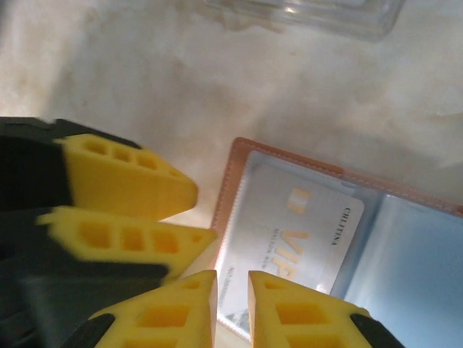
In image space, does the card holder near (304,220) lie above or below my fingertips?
In the image, the card holder near (304,220) is above the fingertips.
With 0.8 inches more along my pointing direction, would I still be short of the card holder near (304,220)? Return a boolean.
true
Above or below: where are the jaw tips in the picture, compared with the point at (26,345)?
The jaw tips appear above the point at (26,345) in the picture.
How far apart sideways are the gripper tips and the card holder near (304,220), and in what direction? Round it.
Estimate: 3 centimetres to the right.
